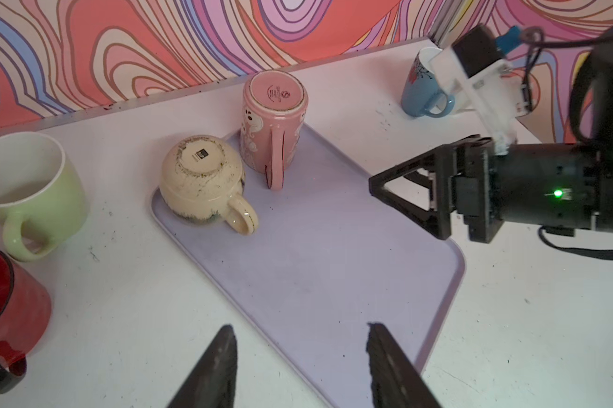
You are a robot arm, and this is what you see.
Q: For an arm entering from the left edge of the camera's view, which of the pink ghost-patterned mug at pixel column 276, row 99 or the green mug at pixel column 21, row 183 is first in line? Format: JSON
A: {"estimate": "the green mug"}
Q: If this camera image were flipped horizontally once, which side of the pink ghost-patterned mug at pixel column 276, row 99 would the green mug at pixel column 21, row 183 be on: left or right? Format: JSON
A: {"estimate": "right"}
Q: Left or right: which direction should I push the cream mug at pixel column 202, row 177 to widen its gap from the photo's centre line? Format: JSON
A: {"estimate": "left"}
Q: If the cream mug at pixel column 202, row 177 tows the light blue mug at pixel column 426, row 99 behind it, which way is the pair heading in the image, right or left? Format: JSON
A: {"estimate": "left"}
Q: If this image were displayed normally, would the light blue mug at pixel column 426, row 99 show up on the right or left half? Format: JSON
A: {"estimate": "right"}
